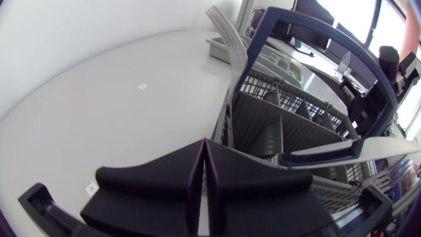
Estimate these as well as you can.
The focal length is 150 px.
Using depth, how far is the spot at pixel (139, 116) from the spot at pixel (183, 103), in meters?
0.090 m.
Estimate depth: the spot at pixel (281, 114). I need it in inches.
6.9 in.
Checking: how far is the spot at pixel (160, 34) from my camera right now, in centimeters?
59.3 cm.
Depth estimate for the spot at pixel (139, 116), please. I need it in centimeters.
24.7 cm.
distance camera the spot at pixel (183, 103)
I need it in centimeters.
29.6 cm.
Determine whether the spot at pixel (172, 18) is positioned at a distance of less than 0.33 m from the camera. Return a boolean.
False
